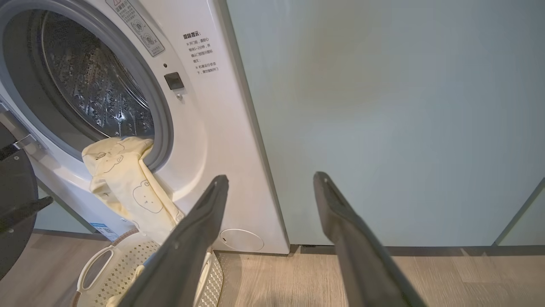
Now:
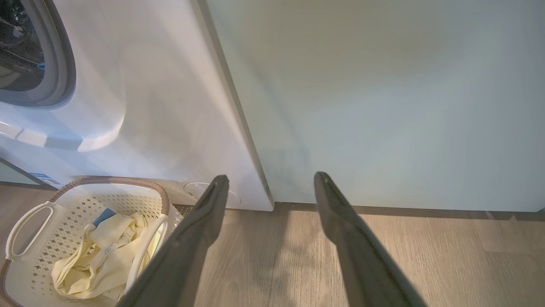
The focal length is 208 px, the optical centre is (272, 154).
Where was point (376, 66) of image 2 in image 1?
[345, 157]
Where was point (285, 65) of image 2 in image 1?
[299, 157]
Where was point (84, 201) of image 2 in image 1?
[136, 246]
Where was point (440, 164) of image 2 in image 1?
[401, 210]
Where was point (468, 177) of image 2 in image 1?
[424, 218]
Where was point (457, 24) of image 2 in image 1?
[379, 140]
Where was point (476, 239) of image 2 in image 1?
[455, 273]
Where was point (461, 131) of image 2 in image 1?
[404, 188]
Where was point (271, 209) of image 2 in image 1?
[287, 251]
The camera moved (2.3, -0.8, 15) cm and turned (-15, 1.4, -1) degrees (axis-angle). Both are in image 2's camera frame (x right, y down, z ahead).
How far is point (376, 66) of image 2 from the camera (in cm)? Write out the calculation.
Same point in image 1: (345, 157)
Lens distortion: small
With the camera's turn undone = (345, 157) rotated by (15, -1.4, 1) degrees = (342, 103)
Disparity in y = 103 - 66 = 37 px
Pixels from centre = 103 - 154 = -51 px
Depth = (focal length * move down - pixels from centre * move ahead) / disparity = (208 * (-0.8) - (-51) * 15) / 37 = (-166.4 - (-765)) / 37 = 598.6 / 37 = 16.2 cm
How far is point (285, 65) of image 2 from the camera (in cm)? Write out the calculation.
Same point in image 1: (299, 157)
Lens distortion: small
With the camera's turn undone = (299, 157) rotated by (15, -1.4, 1) degrees = (295, 102)
Disparity in y = 102 - 65 = 37 px
Pixels from centre = 102 - 154 = -52 px
Depth = (focal length * move down - pixels from centre * move ahead) / disparity = (208 * (-0.8) - (-52) * 15) / 37 = (-166.4 - (-780)) / 37 = 613.6 / 37 = 16.6 cm
